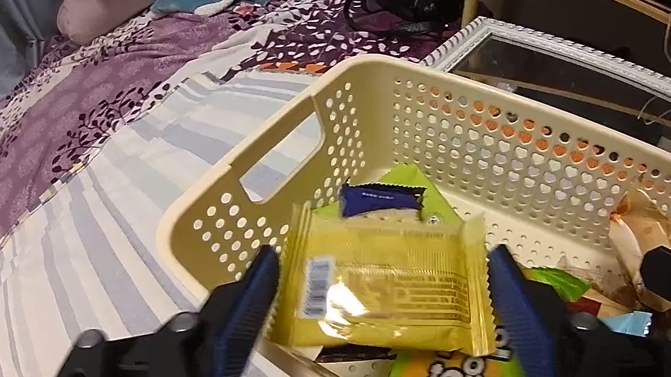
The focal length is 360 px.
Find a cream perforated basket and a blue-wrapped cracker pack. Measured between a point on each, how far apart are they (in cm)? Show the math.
Cream perforated basket: pixel (500, 140), depth: about 22.8 cm
Blue-wrapped cracker pack: pixel (382, 199), depth: about 21.2 cm
Difference in the image plane: about 8.7 cm
Depth difference = 22.8 - 21.2 = 1.6 cm
Total distance = sqrt(difference in the image plane^2 + depth difference^2) = sqrt(8.7^2 + 1.6^2) = 8.8 cm
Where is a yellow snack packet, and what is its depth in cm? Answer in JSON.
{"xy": [385, 284], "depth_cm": 12.2}
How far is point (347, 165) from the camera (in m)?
0.28
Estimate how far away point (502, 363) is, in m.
0.10
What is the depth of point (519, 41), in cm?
52.0
